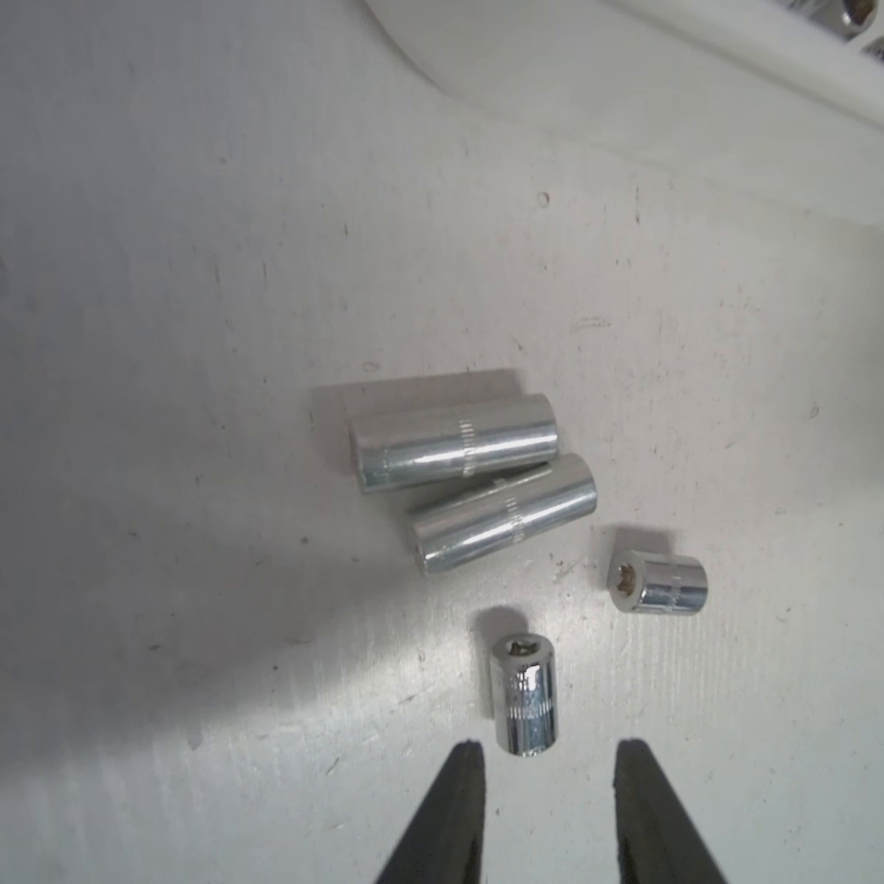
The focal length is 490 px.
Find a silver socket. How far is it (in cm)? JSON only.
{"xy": [520, 658], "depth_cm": 13.5}
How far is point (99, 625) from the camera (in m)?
0.100
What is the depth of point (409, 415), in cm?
11.5
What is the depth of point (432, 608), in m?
0.130
